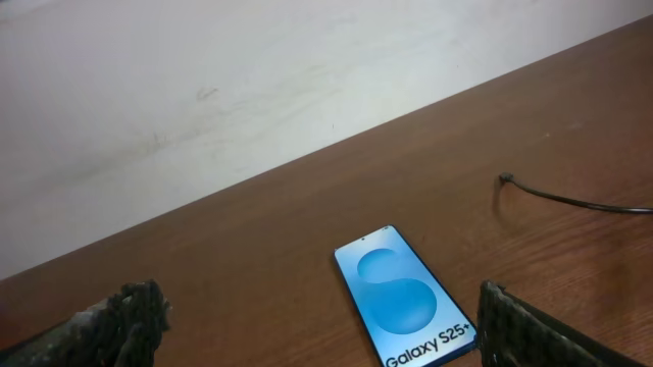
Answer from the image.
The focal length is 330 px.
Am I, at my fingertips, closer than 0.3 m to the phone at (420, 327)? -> yep
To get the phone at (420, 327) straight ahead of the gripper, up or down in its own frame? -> down
